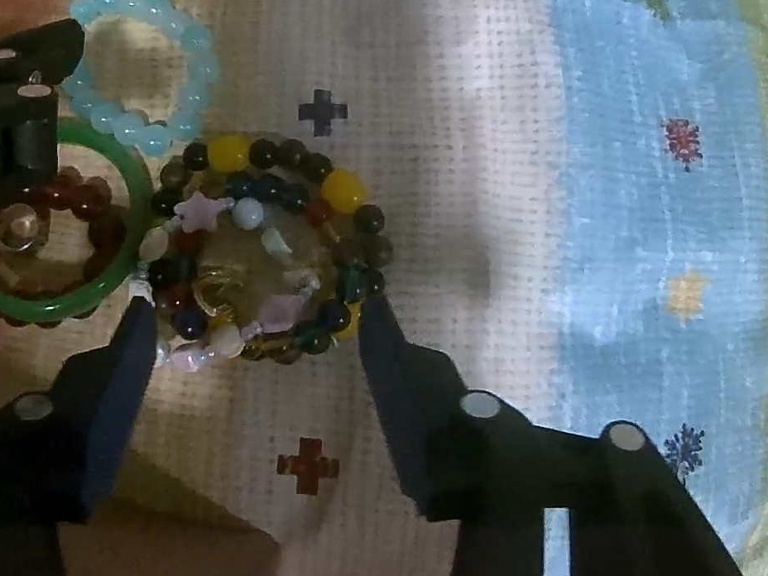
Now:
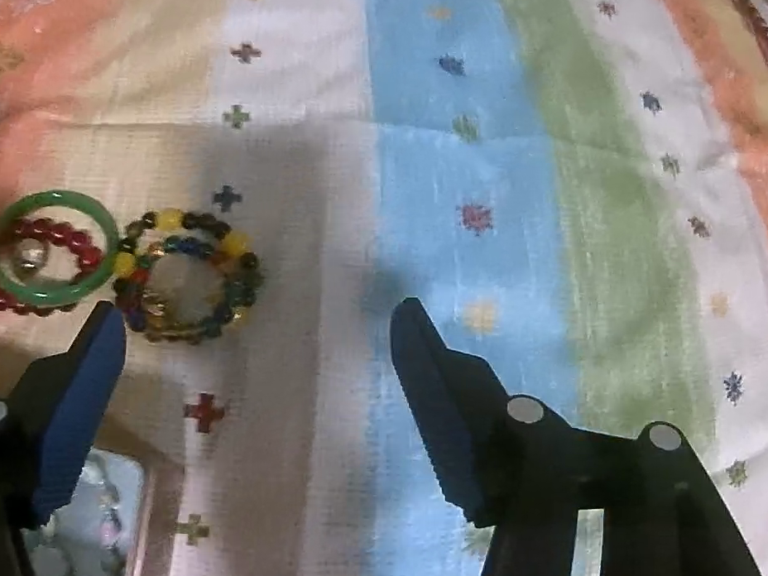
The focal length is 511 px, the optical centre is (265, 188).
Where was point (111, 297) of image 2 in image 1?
[146, 291]
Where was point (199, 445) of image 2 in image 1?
[302, 510]
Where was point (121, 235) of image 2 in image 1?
[155, 185]
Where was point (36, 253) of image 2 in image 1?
[31, 223]
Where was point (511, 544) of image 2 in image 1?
on the gripper
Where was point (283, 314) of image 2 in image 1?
[427, 309]
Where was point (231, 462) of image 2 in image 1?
[348, 531]
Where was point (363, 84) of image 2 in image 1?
out of view
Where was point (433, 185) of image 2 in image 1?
[627, 87]
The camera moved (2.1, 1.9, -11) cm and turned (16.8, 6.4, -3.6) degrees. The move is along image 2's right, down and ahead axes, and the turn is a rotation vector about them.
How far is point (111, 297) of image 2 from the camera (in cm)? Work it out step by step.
Match in image 1: (146, 291)
Lens distortion: too large to triangulate
Depth ≈ 25.1 cm
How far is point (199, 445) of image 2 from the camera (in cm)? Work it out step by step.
Match in image 1: (302, 510)
Lens distortion: too large to triangulate
Depth ≈ 21.2 cm
